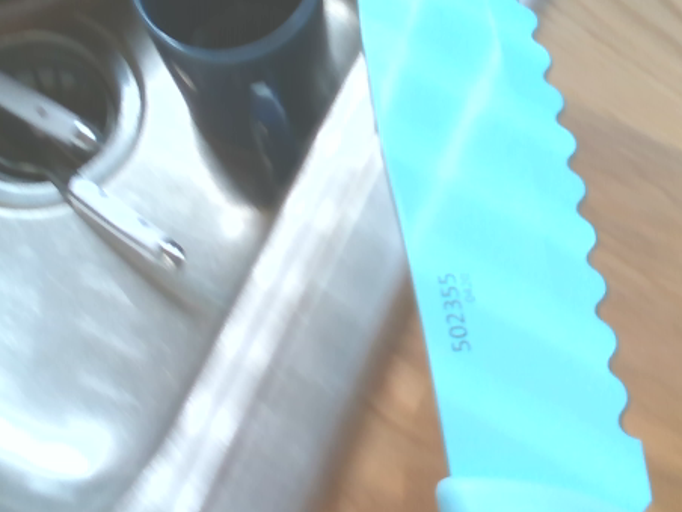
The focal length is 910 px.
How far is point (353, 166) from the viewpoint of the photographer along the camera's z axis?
0.28 m

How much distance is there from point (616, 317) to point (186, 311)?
0.27 m

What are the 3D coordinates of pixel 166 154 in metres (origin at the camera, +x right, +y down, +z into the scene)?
(-0.096, -0.056, 0.504)

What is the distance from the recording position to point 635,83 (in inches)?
11.30

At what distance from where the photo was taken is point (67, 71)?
1.705 feet

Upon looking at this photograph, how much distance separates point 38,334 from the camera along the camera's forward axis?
1.568 ft

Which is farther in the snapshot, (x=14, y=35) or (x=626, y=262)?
(x=14, y=35)

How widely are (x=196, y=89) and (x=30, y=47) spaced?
0.414ft

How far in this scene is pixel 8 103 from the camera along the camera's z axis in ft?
1.66

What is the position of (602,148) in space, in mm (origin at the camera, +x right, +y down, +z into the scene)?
(80, -33, 281)

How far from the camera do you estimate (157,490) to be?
0.829 feet

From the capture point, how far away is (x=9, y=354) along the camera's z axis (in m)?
0.47

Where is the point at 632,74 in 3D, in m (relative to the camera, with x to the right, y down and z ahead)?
(0.092, -0.057, 0.288)

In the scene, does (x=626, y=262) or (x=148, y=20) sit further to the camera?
(x=148, y=20)

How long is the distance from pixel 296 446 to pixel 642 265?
114mm

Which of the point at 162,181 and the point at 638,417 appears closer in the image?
the point at 638,417

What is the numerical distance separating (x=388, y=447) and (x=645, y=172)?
114 millimetres

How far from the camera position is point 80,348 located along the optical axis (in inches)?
18.77

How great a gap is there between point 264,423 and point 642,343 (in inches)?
4.35

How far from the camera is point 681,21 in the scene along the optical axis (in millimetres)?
293

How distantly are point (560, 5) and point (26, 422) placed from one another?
1.085ft
